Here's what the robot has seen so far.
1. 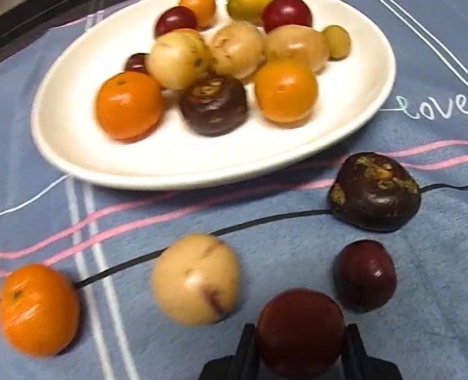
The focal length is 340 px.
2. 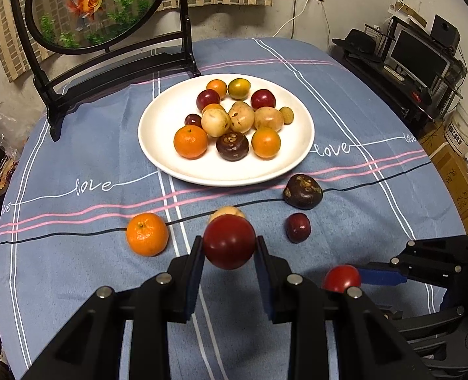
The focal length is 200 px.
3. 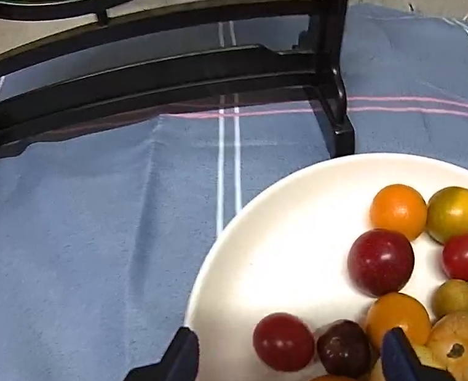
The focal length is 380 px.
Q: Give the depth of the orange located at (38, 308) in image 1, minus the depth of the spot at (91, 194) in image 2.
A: -10.0cm
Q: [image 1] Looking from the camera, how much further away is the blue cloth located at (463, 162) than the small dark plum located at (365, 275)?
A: 4.8cm
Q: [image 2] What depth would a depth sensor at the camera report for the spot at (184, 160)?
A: 25.7cm
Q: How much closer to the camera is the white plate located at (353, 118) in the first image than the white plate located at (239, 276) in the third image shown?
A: 5.0cm
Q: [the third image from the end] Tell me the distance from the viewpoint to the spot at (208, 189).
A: 18.6cm
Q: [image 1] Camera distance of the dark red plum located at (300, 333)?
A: 9.6cm
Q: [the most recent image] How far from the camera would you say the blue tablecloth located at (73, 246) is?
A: 25.3cm
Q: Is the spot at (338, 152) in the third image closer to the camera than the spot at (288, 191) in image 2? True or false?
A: false
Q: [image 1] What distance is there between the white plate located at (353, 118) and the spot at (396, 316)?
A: 10.1cm
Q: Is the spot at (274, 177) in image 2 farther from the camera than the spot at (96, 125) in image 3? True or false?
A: false
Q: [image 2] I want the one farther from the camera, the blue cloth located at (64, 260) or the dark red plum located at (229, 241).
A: the blue cloth
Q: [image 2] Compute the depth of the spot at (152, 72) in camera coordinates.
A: 36.7cm
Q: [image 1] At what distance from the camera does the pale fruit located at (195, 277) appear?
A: 13.2cm
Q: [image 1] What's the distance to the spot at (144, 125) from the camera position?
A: 19.7cm
